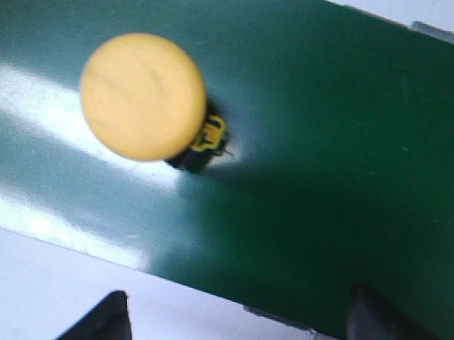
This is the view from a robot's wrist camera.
Determine whether the yellow button is narrower than 2 centimetres.
A) Yes
B) No
Answer: B)
Which is farther out, the yellow button or the belt?
A) the belt
B) the yellow button
Answer: A)
